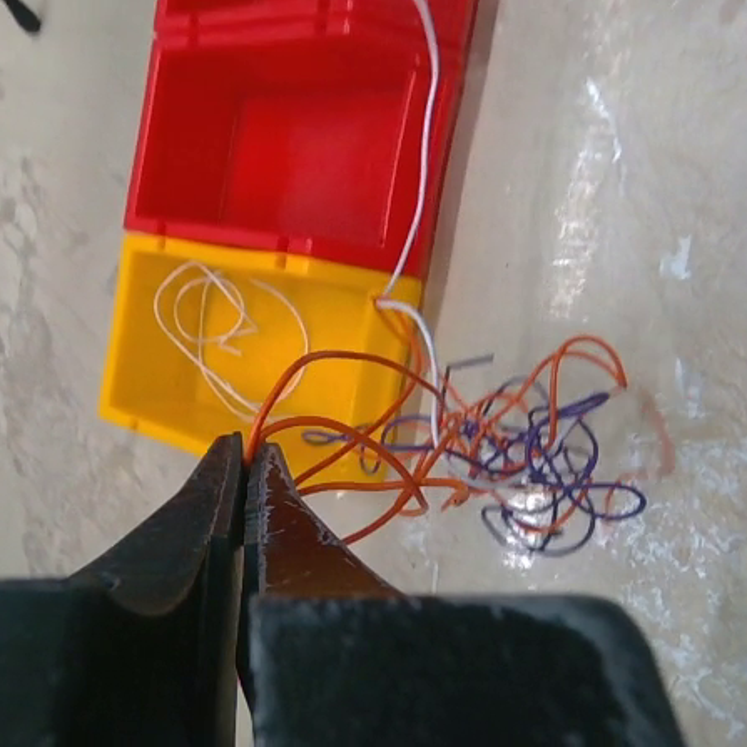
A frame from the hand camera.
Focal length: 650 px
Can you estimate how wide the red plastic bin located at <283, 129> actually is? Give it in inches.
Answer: Edge to edge, the red plastic bin located at <283, 129> spans 4.6 in.
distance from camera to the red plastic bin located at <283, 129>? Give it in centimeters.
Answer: In camera coordinates, the red plastic bin located at <283, 129> has a depth of 43.2 cm.
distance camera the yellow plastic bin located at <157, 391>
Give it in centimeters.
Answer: The distance from the camera to the yellow plastic bin located at <157, 391> is 43.0 cm.
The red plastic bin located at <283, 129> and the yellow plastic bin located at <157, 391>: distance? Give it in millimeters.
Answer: The actual distance between the red plastic bin located at <283, 129> and the yellow plastic bin located at <157, 391> is close to 193 mm.
